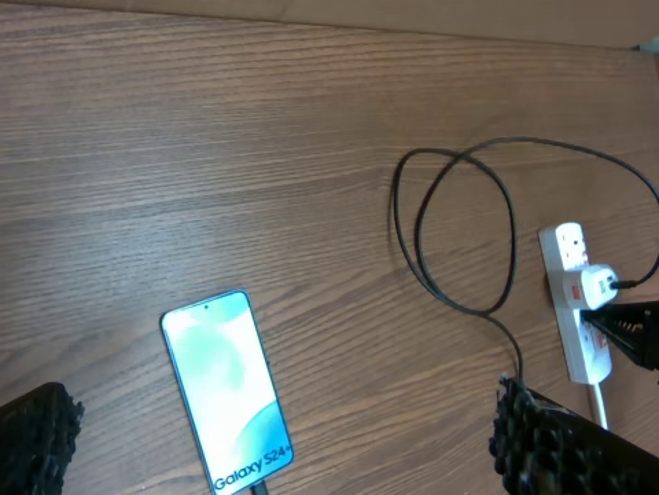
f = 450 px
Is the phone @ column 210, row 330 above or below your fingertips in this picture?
Above
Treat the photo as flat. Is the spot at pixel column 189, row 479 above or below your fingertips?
Below
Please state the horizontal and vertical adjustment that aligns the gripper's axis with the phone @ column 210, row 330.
6.4 centimeters to the left, 15.0 centimeters down
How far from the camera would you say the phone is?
Approximately 36.7 centimeters
